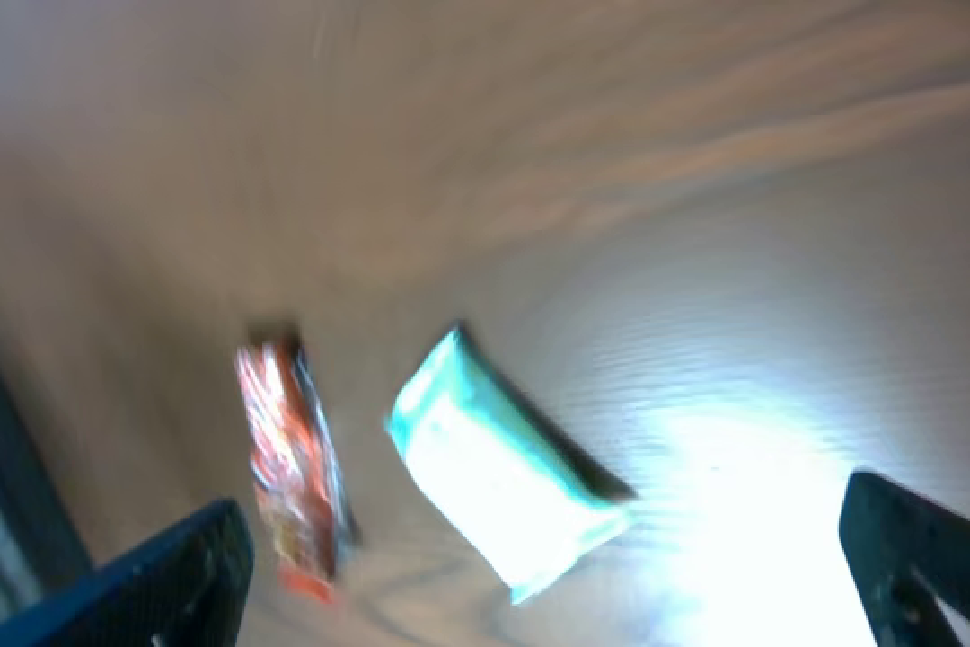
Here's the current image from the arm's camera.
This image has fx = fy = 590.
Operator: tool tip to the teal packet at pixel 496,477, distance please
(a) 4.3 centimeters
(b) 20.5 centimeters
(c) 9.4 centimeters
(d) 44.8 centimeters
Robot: b
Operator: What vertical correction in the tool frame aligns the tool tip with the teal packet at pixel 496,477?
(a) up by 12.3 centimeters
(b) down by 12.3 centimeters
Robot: b
